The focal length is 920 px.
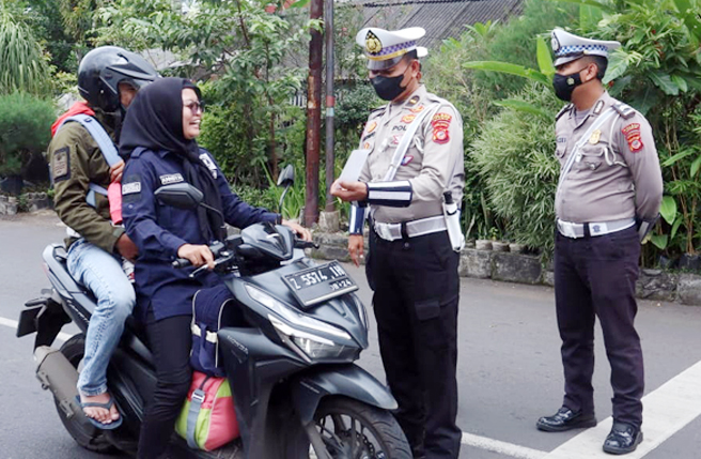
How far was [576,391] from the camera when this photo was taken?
4887mm

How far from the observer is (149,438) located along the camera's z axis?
12.9 ft

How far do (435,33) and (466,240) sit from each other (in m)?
10.1

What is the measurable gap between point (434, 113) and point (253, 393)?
148 cm

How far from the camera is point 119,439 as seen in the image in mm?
4320

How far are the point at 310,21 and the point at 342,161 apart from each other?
1.82 meters

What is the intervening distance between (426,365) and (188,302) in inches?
45.0

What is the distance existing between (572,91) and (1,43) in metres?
11.8

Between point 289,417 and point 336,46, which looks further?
point 336,46

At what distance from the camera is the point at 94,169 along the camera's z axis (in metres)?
4.34

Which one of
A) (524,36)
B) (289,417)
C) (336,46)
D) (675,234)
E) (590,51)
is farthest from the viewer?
(336,46)

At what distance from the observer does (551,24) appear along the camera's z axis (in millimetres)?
9156

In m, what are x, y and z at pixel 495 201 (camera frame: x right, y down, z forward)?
(1.31, -0.25, 8.27)

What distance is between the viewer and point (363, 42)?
4219mm

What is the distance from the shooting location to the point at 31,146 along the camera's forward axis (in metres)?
13.0

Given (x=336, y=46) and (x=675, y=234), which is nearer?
(x=675, y=234)

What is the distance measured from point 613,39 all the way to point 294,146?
4.49m

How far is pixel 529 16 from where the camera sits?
9.32 meters

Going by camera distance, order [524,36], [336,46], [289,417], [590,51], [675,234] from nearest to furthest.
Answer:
1. [289,417]
2. [590,51]
3. [675,234]
4. [524,36]
5. [336,46]

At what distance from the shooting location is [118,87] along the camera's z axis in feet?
14.6

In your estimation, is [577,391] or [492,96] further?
[492,96]

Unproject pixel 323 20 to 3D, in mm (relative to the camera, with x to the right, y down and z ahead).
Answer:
(-291, -2222, 9781)

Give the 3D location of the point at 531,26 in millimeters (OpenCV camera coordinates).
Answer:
(1813, -2032, 9180)
